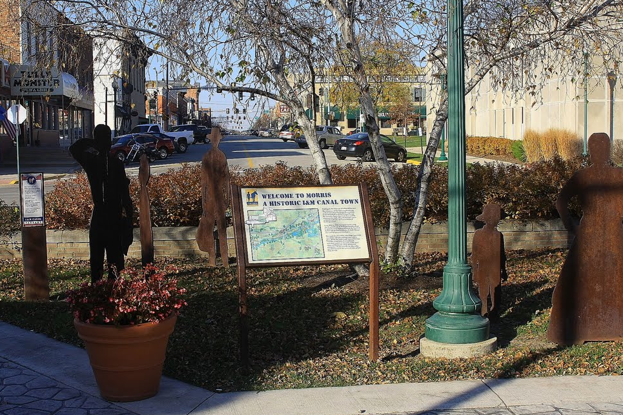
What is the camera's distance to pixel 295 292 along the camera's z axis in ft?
28.1

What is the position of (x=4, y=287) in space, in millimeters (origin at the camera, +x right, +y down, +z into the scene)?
(-3781, 985, 8820)

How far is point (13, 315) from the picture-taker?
758cm

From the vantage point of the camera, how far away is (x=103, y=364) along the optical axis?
5.02m

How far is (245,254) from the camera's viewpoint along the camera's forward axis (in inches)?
228

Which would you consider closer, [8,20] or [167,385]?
[167,385]

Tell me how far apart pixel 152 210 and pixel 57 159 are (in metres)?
29.5

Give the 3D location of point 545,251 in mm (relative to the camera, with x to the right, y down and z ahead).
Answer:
(3499, 655, 10786)

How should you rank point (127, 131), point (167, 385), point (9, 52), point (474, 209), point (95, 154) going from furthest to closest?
point (127, 131)
point (474, 209)
point (9, 52)
point (95, 154)
point (167, 385)

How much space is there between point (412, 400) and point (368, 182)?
6491 millimetres

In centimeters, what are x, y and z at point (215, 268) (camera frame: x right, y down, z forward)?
(-130, 83, 977)

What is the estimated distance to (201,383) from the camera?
562cm

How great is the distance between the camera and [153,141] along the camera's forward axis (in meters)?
37.4

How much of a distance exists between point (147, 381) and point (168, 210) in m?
5.85

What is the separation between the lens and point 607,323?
21.1ft

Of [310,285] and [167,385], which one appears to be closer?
[167,385]

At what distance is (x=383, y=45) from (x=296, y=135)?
4.67 feet

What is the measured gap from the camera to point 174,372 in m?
5.84

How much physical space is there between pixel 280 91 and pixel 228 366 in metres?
3.60

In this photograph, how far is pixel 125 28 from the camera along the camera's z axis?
27.8 ft

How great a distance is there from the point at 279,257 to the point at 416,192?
133 inches

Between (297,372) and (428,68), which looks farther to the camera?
(428,68)

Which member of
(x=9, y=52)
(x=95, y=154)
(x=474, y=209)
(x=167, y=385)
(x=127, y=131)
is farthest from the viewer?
(x=127, y=131)
